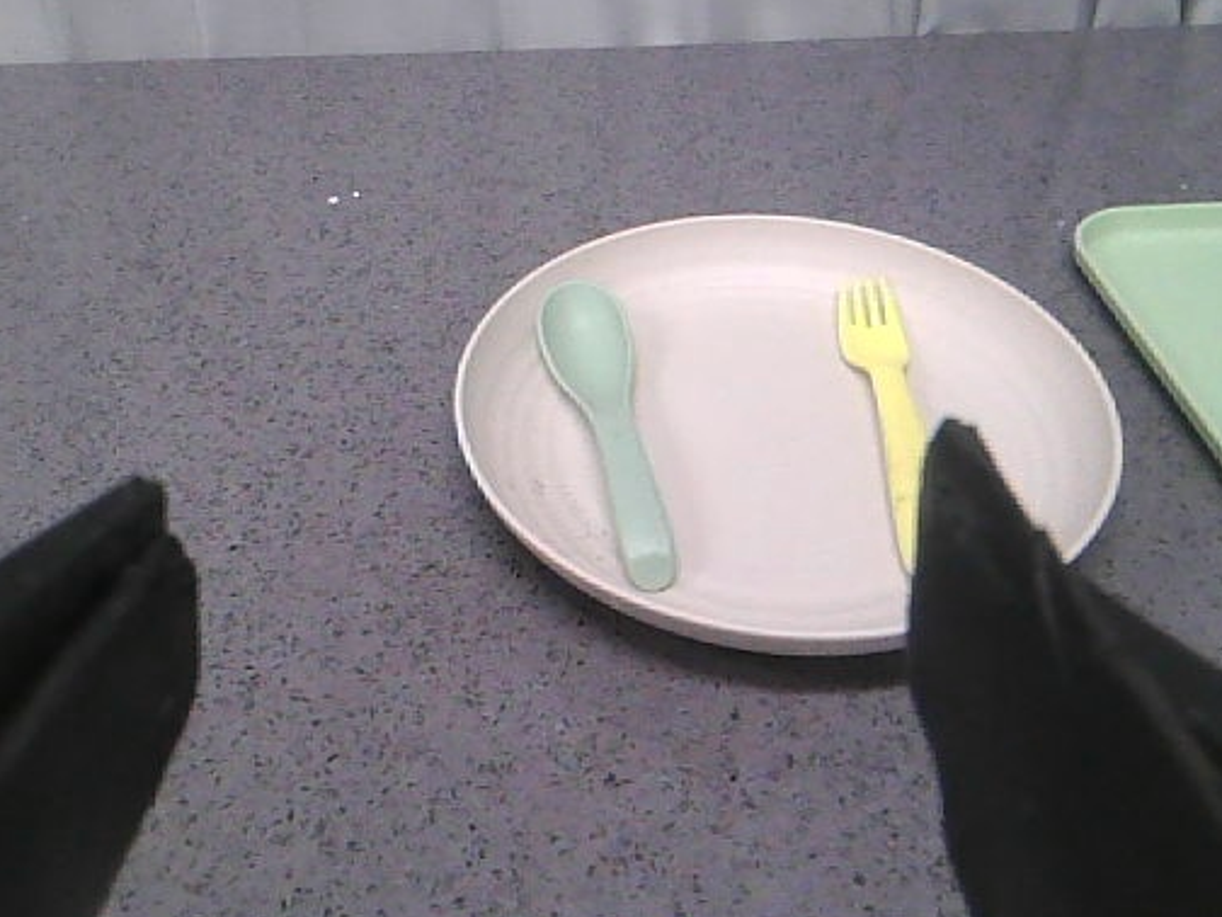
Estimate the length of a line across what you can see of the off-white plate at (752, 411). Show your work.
Actual span: about 21.5 cm
Edge pixels: (459, 435), (1118, 435)
Span in the image = 1118 - 459 = 659 px
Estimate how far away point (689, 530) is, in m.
0.399
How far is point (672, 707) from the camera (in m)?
0.344
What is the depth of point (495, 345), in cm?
44.7
